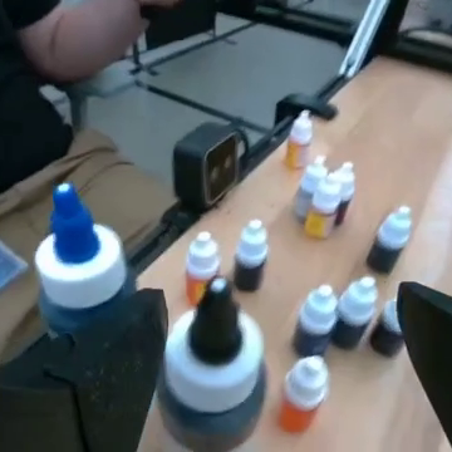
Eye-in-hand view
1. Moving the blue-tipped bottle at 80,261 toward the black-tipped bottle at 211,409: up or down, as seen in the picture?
Down
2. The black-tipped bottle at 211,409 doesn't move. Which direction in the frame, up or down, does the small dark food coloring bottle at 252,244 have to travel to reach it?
Down
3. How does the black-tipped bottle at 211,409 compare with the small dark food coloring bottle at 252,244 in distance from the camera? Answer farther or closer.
Closer
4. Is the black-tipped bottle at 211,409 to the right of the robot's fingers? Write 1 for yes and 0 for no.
0
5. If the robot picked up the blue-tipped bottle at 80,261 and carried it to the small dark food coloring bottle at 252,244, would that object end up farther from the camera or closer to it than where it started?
Farther
